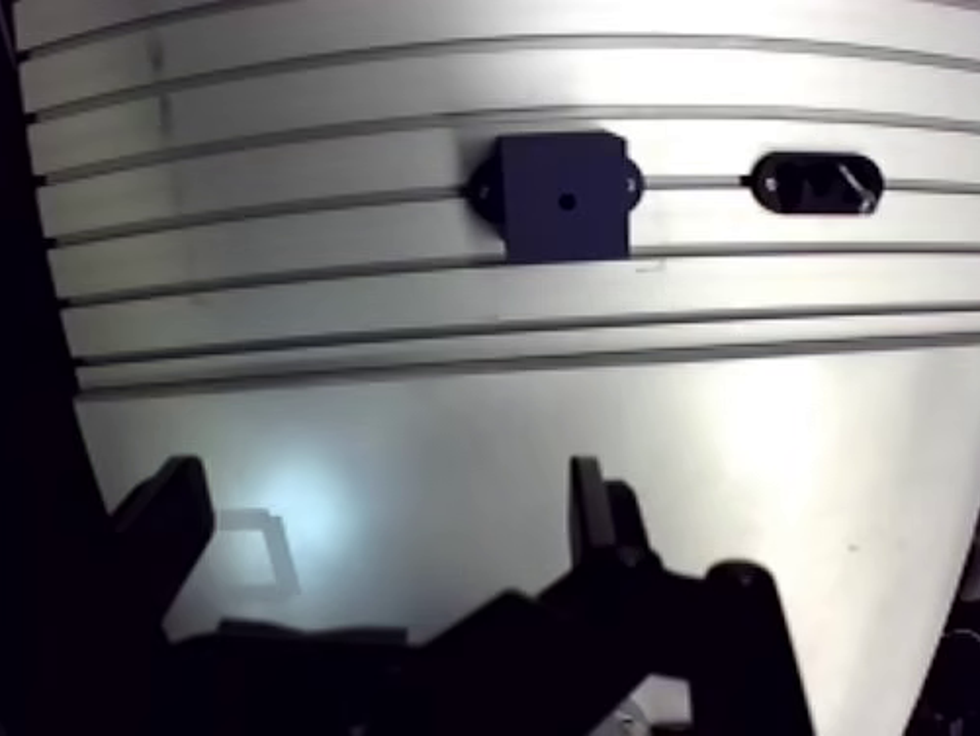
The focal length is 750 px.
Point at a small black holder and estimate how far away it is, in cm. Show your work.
Position in the image: (556, 186)
Edges: (551, 133), (556, 260)
Size in the image = √((556 - 551)² + (260 - 133)²) = 127 px
Real size ≈ 7.7 cm
Distance from the camera = focal length · real size / size in the image = 750 · 7.7 / 127 = 45.5 cm
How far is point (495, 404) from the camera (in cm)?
54.9
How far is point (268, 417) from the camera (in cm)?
54.5
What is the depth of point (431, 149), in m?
0.485
